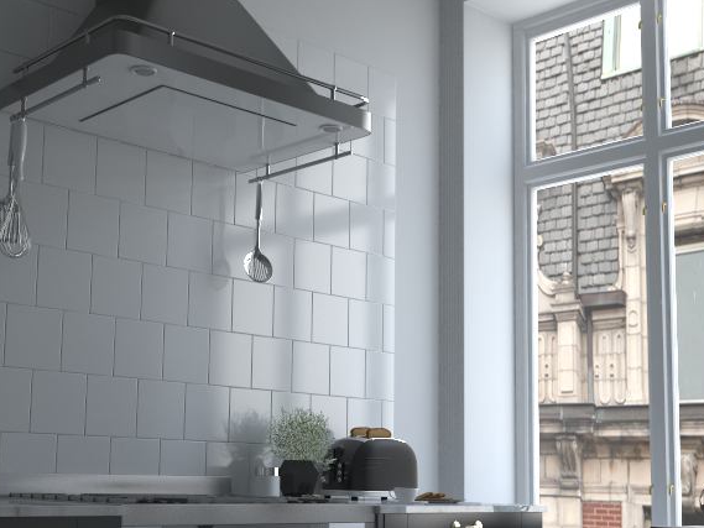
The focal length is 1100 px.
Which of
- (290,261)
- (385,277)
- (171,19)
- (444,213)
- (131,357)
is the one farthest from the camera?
(444,213)

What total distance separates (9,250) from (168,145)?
573mm

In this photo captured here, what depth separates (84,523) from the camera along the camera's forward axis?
2175 millimetres

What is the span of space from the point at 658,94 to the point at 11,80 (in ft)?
7.25

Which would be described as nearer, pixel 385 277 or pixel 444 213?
pixel 385 277

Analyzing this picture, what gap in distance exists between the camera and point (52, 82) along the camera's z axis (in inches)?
104

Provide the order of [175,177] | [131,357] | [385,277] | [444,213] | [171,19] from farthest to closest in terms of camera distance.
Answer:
[444,213], [385,277], [175,177], [131,357], [171,19]

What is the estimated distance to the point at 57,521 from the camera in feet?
6.99

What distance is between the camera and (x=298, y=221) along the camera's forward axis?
141 inches

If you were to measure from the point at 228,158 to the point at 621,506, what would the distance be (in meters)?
1.81

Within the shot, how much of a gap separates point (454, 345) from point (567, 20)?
131 cm

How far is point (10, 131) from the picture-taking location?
109 inches

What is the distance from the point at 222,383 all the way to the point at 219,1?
1099 millimetres

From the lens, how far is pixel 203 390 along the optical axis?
320 centimetres

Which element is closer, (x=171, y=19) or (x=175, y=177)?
(x=171, y=19)

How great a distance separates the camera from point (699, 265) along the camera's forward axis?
3.75 m

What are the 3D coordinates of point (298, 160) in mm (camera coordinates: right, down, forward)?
(-175, -338, 3607)

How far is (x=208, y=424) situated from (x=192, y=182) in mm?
725

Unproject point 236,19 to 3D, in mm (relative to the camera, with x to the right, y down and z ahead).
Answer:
(-313, -661, 2998)

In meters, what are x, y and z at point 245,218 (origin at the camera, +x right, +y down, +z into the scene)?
(-0.33, -0.14, 3.41)

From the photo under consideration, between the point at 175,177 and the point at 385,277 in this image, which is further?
the point at 385,277

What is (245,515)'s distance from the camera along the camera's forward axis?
2488 millimetres

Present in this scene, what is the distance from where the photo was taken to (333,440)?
3.56 meters
